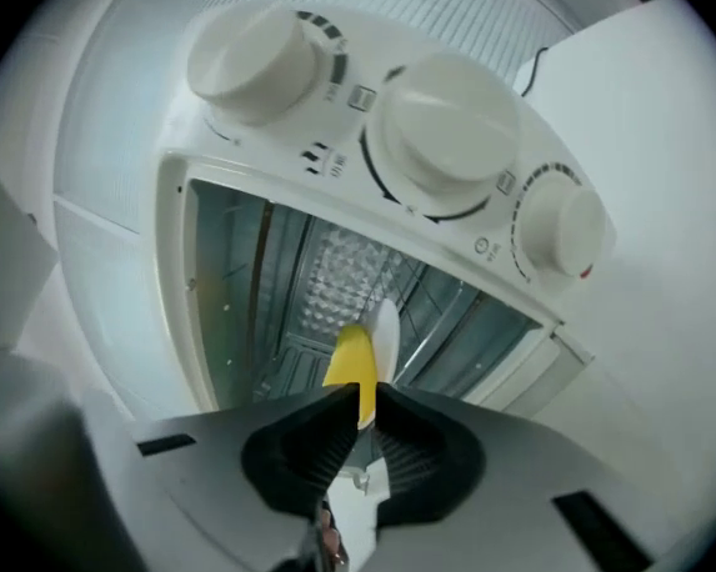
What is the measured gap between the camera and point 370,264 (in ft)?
1.062

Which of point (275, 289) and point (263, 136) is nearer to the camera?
point (263, 136)

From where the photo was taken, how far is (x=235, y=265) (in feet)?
0.408

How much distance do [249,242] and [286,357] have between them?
0.289 m

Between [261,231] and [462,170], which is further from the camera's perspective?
[261,231]

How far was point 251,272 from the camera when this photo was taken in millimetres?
137

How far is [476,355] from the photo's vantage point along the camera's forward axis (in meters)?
0.152

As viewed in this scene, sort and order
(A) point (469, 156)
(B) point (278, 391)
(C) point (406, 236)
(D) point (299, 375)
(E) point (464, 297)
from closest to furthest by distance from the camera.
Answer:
(A) point (469, 156)
(C) point (406, 236)
(E) point (464, 297)
(B) point (278, 391)
(D) point (299, 375)

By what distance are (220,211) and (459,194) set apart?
0.388 feet

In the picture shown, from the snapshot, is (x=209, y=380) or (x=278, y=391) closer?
(x=209, y=380)

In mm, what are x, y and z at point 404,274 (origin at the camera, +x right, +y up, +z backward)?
(80, 21, -322)

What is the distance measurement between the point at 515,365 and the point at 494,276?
9.2 centimetres

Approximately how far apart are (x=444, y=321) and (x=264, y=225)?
186 millimetres

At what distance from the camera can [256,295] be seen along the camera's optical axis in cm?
15.0

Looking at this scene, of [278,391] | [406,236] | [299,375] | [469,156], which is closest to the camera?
[469,156]

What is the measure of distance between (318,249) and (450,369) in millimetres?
257

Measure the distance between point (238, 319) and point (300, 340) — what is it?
243 mm

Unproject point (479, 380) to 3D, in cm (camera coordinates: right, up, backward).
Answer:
(10.7, -8.4, -13.8)

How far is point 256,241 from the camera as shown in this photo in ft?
0.413

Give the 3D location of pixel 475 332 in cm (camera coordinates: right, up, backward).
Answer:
(11.2, -4.4, -15.8)

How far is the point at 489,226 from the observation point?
0.192ft

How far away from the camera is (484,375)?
0.442 feet

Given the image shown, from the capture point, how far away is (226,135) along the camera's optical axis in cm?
4.7
